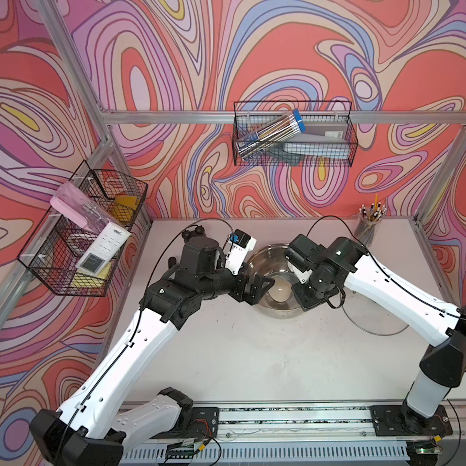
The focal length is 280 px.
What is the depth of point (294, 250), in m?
0.601
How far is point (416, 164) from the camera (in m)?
1.075
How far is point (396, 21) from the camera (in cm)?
75.6
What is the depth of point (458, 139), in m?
0.978
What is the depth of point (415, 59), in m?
0.807
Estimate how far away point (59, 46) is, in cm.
74.3
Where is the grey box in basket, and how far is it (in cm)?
(320, 139), 89.4 cm
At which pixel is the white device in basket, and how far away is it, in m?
(100, 254), 0.704 m
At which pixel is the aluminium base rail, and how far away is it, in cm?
(357, 433), 74.5 cm
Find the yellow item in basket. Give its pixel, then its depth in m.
(124, 206), 0.789 m
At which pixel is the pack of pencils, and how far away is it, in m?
(280, 130), 0.798 m
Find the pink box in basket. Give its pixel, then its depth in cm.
(78, 206), 72.0 cm
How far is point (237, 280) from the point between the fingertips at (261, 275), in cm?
10.4
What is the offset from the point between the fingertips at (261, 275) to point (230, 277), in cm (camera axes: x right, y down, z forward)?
-6.2, -0.7, -9.6
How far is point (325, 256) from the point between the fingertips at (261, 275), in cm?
22.6
